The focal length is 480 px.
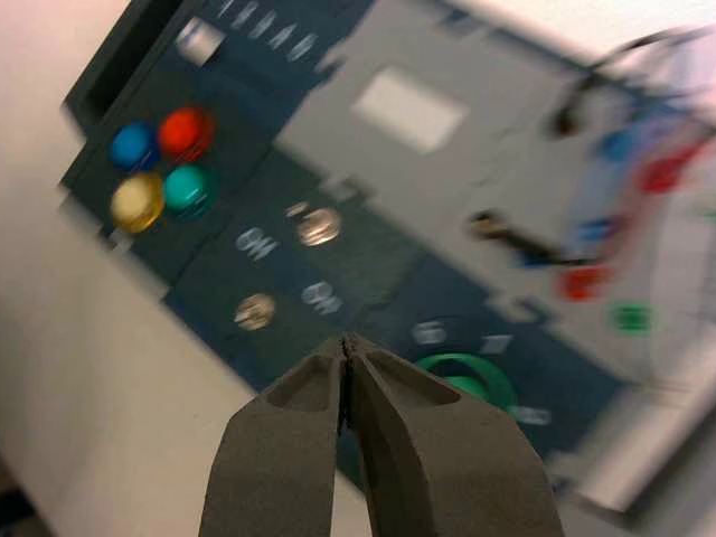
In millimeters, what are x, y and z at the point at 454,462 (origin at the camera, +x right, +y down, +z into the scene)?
(14, 29, 74)

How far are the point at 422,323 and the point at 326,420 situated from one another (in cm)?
14.0

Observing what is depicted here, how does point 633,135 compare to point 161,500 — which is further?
point 161,500

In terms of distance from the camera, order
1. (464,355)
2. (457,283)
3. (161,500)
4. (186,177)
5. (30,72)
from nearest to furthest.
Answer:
(464,355) → (457,283) → (186,177) → (161,500) → (30,72)

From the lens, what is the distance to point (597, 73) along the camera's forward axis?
21.8cm

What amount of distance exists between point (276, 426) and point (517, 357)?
153 millimetres

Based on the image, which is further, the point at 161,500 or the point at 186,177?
the point at 161,500

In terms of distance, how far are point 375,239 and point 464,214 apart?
42mm

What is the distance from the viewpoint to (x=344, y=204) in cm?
23.5

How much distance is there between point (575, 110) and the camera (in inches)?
8.54

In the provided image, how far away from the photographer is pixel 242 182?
249 mm

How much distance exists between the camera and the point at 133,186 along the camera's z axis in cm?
25.5

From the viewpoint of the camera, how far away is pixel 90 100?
0.938 feet

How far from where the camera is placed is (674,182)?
0.205 meters

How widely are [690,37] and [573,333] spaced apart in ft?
0.469

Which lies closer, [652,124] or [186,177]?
[652,124]

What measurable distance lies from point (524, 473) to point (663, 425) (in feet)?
0.615

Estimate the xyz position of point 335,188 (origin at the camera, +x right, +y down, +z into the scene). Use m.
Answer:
(-0.012, -0.040, 0.237)

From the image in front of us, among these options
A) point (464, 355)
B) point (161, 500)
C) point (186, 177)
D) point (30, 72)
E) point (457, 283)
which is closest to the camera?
point (464, 355)

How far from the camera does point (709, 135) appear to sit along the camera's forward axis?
20.5cm

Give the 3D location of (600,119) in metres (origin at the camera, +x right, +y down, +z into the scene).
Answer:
(0.104, -0.065, 0.214)

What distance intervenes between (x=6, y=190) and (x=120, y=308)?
0.566 ft

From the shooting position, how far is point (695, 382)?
211 millimetres
